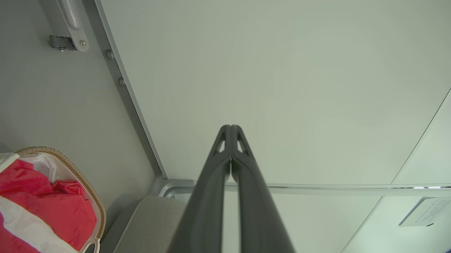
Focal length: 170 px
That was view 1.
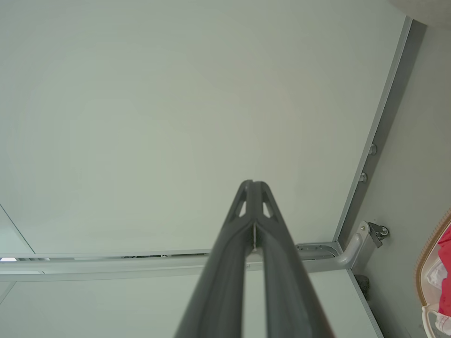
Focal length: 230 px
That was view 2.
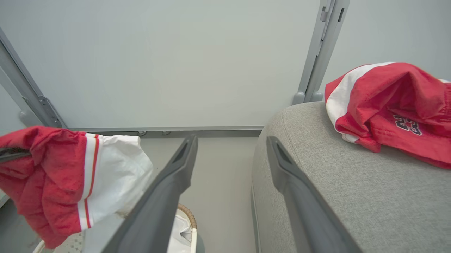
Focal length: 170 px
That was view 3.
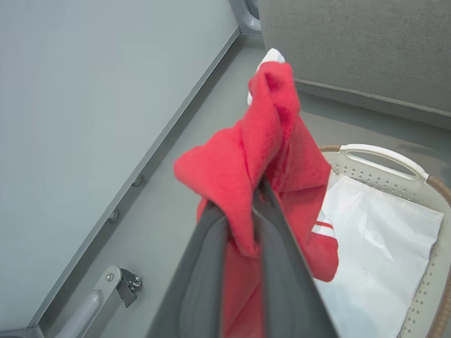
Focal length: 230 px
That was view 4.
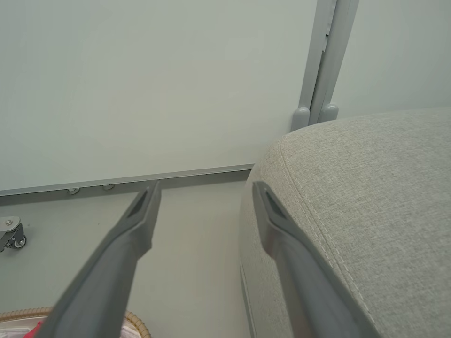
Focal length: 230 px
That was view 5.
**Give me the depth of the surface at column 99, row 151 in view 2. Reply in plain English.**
Looking through the camera, the surface at column 99, row 151 in view 2 is about 68.4 centimeters away.

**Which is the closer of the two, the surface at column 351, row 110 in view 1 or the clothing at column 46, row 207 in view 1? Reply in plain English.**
When the surface at column 351, row 110 in view 1 and the clothing at column 46, row 207 in view 1 are compared by distance to the camera, the closer is the clothing at column 46, row 207 in view 1.

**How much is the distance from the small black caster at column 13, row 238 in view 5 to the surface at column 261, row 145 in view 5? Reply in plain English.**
The distance from the small black caster at column 13, row 238 in view 5 to the surface at column 261, row 145 in view 5 is 68.7 centimeters.

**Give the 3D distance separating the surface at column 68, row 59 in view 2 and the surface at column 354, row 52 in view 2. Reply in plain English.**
The segment joining the surface at column 68, row 59 in view 2 and the surface at column 354, row 52 in view 2 has a length of 69.0 centimeters.

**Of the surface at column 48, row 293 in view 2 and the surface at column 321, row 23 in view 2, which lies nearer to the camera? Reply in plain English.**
Of the surface at column 48, row 293 in view 2 and the surface at column 321, row 23 in view 2, the lower depth value goes to the surface at column 321, row 23 in view 2.

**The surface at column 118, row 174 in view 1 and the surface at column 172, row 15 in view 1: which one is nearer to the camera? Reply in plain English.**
Of the surface at column 118, row 174 in view 1 and the surface at column 172, row 15 in view 1, nearest the camera position is the surface at column 172, row 15 in view 1.

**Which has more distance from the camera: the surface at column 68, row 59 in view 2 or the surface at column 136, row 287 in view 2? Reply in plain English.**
Of the pair the surface at column 136, row 287 in view 2 and the surface at column 68, row 59 in view 2, the one farther out is the surface at column 136, row 287 in view 2.

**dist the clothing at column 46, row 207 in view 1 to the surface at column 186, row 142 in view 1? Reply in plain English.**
A string stretched from the clothing at column 46, row 207 in view 1 to the surface at column 186, row 142 in view 1 would measure 51.2 centimeters.

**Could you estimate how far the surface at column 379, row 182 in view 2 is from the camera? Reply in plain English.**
The surface at column 379, row 182 in view 2 is at a depth of 72.0 centimeters.

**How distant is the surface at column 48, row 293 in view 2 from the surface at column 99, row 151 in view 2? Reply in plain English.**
The surface at column 48, row 293 in view 2 lies at a distance from the surface at column 99, row 151 in view 2 of about 48.5 centimeters.

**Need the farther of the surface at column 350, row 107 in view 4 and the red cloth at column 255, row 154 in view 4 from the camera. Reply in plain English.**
Given the surface at column 350, row 107 in view 4 and the red cloth at column 255, row 154 in view 4, the farther one from the lens is the surface at column 350, row 107 in view 4.

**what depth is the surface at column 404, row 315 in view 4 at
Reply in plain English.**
The z-distance from the camera to the surface at column 404, row 315 in view 4 is 30.0 centimeters.

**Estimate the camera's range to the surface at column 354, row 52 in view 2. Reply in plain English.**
Measured from the camera, the surface at column 354, row 52 in view 2 is 53.9 centimeters away.

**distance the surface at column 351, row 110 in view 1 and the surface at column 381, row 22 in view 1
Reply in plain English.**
The direct distance between the surface at column 351, row 110 in view 1 and the surface at column 381, row 22 in view 1 works out to 27.8 centimeters.

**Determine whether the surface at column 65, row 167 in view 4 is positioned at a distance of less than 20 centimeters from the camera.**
No

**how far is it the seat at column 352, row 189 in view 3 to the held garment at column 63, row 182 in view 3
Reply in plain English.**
The distance of the seat at column 352, row 189 in view 3 from the held garment at column 63, row 182 in view 3 is about 35.2 centimeters.

